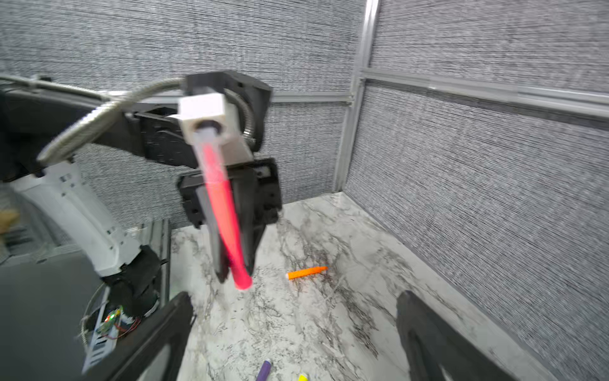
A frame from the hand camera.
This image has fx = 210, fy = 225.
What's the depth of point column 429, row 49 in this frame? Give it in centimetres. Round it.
Close to 62 centimetres.
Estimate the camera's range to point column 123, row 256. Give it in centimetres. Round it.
39 centimetres or so.
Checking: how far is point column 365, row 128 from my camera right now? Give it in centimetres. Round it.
Roughly 89 centimetres.
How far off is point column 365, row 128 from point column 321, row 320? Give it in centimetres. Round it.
It's about 69 centimetres.
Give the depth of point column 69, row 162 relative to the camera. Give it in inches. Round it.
Maybe 14 inches.
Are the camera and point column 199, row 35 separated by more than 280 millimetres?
yes
